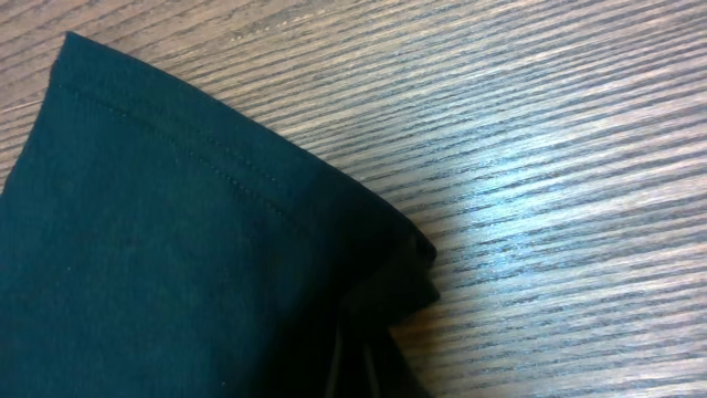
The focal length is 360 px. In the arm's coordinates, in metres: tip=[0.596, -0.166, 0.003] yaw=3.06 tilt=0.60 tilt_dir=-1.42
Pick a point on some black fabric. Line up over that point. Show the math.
Black fabric: at (200, 250)
Where the gripper would land: (353, 324)
Error right in the image: about -0.047 m
Error up in the image: about 0.020 m
Image right, in the arm's axes = (cos(yaw), sin(yaw)) = (cos(3.06), sin(3.06)) = (-0.997, 0.082)
Image up, in the arm's axes = (-sin(yaw), cos(yaw)) = (-0.082, -0.997)
Move = error right * image right + error up * image up = -0.047 * (-0.997, 0.082) + 0.020 * (-0.082, -0.997) = (0.045, -0.024) m
New position = tip + move = (0.596, -0.166) + (0.045, -0.024) = (0.641, -0.190) m
Length of the move = sqrt(0.045^2 + (-0.024)^2) = 0.051 m
Lined up already (within 0.02 m)? 0.051 >= 0.02, so no
